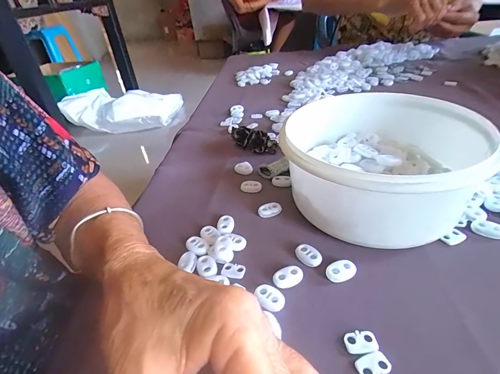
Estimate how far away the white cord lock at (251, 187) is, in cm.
31.9
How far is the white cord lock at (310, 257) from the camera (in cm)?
23.6
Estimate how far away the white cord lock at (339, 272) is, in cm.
22.0
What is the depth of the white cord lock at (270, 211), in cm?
28.4
